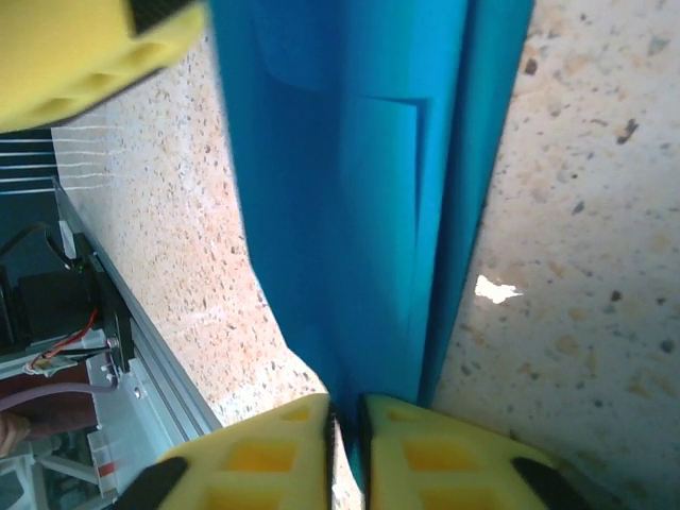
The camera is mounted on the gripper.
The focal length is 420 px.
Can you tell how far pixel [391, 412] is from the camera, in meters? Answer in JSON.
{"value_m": 0.079}
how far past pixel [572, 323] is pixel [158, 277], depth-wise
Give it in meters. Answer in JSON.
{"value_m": 0.187}
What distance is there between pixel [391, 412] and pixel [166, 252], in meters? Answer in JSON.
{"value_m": 0.186}
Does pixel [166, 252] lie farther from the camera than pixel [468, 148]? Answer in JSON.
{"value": true}
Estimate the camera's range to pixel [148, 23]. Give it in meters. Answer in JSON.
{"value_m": 0.069}
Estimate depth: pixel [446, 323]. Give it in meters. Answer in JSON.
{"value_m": 0.082}
